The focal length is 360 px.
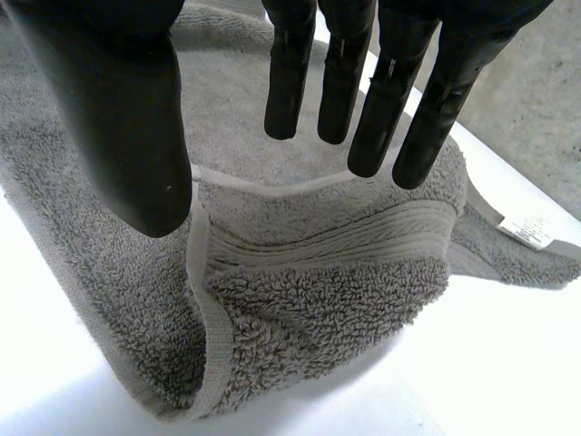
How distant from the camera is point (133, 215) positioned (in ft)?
0.268

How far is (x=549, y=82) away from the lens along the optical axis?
552 mm

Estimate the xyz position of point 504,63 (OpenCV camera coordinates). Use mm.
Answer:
(362, -254, 591)

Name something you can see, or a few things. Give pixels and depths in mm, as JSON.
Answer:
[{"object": "label", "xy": [526, 230], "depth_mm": 292}]

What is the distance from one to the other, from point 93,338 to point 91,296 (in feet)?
0.055

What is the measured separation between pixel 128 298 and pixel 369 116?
0.402 feet

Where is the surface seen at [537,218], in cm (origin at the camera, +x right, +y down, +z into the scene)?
(20.6, 0.3, 29.1)

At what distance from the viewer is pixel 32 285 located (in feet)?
0.444

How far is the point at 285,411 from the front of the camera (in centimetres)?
14.3

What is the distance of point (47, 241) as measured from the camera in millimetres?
148

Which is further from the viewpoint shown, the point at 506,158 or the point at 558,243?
the point at 506,158

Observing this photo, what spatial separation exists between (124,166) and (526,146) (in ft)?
2.224

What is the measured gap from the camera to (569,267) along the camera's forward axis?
315 millimetres

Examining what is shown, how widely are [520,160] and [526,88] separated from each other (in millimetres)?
116

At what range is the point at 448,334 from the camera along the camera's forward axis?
21.6cm

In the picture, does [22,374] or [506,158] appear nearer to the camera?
[22,374]

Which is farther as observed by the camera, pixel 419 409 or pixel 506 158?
pixel 506 158

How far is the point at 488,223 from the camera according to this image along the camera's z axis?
0.294 m
